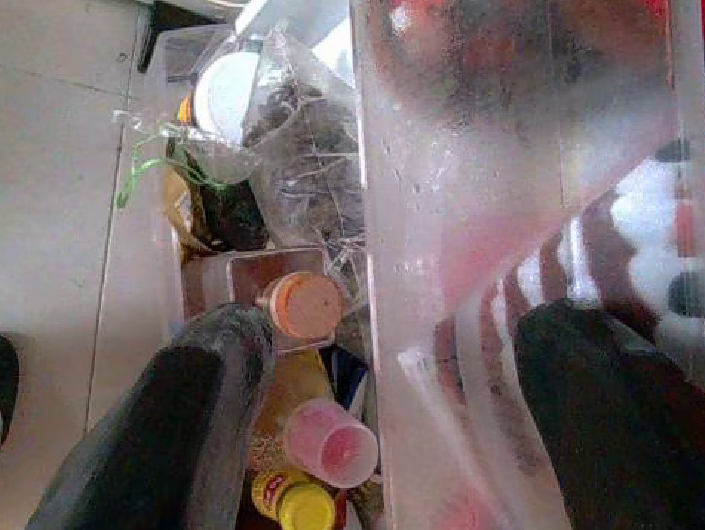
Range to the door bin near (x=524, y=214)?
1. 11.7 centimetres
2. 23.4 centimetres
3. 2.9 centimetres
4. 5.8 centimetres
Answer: 1
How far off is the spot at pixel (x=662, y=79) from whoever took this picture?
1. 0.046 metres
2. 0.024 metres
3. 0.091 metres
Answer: 3
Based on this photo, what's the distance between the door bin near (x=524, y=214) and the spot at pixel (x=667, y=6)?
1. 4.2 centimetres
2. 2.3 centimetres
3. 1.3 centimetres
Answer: 1
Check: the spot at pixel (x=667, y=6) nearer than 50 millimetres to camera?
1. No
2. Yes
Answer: 1
